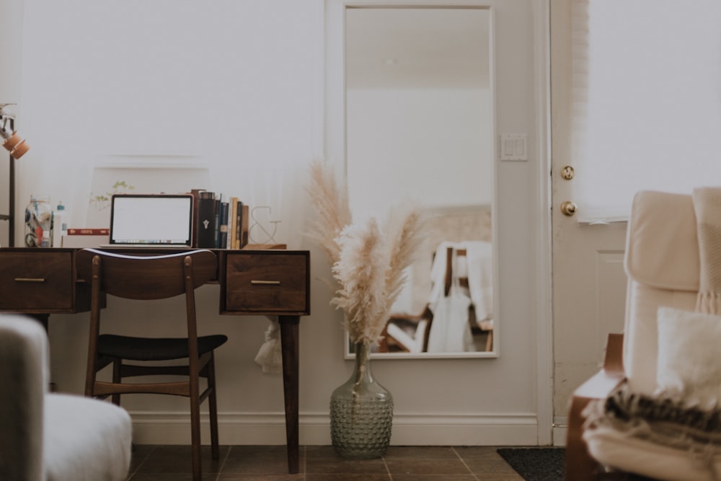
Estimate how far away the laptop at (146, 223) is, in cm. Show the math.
Opposite edges: (110, 220), (193, 220)
True size ≈ 32.0 cm
Size in the image = 193 − 110 = 83 px
Focal length ≈ 650 px
Distance from the camera = focal length × true size ÷ size in the image = 650 × 32.0 ÷ 83 = 250.6 cm
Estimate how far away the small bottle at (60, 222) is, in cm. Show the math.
Opposite edges: (60, 202), (57, 247)
True size ≈ 17.5 cm
Size in the image = √((60 − 57)² + (247 − 202)²) = 45 px
Distance from the camera = focal length × true size ÷ size in the image = 650 × 17.5 ÷ 45 = 252.8 cm
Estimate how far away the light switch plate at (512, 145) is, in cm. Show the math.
Opposite edges: (499, 147), (527, 147)
True size ≈ 11.7 cm
Size in the image = 527 − 499 = 28 px
Distance from the camera = focal length × true size ÷ size in the image = 650 × 11.7 ÷ 28 = 271.6 cm
